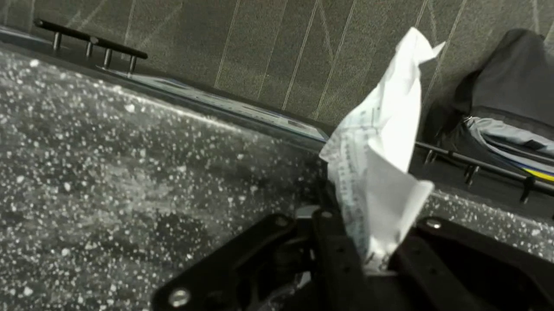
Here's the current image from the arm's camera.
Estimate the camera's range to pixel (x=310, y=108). 39.6 inches.
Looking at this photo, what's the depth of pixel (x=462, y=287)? 3.1 inches.
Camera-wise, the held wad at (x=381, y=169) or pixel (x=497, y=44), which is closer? The held wad at (x=381, y=169).
